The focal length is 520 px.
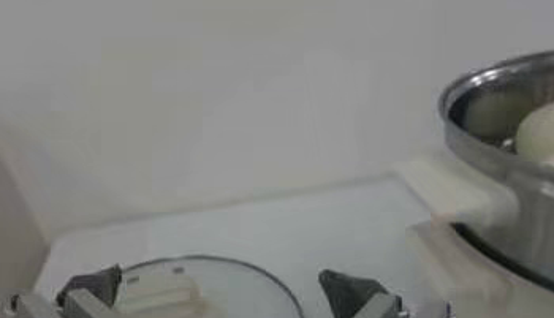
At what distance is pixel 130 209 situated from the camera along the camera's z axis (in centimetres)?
72.8

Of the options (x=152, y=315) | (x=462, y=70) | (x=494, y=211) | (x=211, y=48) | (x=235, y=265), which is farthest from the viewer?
(x=462, y=70)

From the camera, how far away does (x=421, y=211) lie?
0.678 meters

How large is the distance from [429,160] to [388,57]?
36.3cm

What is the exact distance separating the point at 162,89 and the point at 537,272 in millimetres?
485

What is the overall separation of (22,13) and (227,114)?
289mm

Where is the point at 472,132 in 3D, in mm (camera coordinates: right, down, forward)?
(156, -22, 448)

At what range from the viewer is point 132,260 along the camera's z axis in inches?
25.16

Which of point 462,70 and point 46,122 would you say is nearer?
point 46,122

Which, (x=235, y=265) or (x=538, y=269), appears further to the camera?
(x=235, y=265)

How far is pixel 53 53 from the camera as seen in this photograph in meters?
0.629

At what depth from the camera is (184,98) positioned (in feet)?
2.228

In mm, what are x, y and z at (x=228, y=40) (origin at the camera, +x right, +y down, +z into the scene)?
(-63, -151, 659)

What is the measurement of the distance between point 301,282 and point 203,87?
278 mm

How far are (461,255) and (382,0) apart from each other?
398 millimetres

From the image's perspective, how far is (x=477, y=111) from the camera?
1.483 ft

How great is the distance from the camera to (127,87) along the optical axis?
0.661 meters

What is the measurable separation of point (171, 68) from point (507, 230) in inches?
18.02

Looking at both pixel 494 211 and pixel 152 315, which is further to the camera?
pixel 152 315

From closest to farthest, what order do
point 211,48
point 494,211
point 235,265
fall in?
point 494,211, point 235,265, point 211,48

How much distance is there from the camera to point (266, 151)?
72.6 cm

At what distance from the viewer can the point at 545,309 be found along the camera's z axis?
12.90 inches

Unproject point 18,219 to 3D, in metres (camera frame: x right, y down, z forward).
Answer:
(-0.372, 0.087, 0.706)
